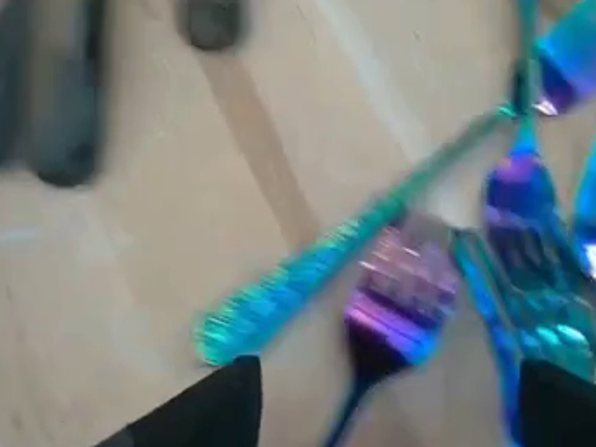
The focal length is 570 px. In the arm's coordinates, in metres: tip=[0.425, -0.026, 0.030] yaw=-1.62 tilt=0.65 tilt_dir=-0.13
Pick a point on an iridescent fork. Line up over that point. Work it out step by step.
Iridescent fork: pixel (388, 306)
Going straight down, the gripper lands at: (371, 403)
Offset right in the picture ≈ 0.004 m
Offset up in the picture ≈ 0.024 m
Picture right, in the arm's axes = (cos(yaw), sin(yaw)) = (cos(-1.62), sin(-1.62)) = (-0.049, -0.999)
Picture up, in the arm's axes = (-sin(yaw), cos(yaw)) = (0.999, -0.049)
Move = offset right × picture right + offset up × picture up = 0.004 × (-0.049, -0.999) + 0.024 × (0.999, -0.049) = (0.024, -0.005) m
Target = tip + move = (0.425, -0.026) + (0.024, -0.005) = (0.449, -0.031) m
Distance to move = √(0.024² + (-0.005)²) = 0.025 m
Already lined up (within 0.02 m)? 0.025 ≥ 0.02, so no
